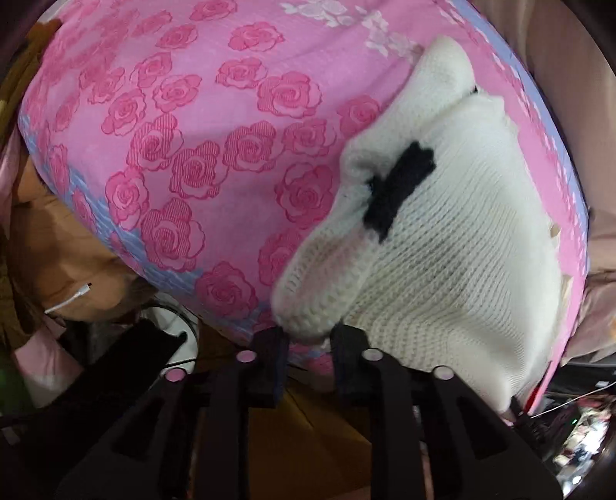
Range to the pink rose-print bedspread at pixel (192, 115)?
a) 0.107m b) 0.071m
a)
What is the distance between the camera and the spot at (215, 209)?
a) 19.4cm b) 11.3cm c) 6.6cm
b)
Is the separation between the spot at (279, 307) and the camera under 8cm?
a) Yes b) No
b)
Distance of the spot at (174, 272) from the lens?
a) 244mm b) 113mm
b)
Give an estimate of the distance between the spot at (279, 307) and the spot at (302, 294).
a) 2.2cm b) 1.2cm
b)
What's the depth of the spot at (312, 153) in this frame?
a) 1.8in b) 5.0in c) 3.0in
b)
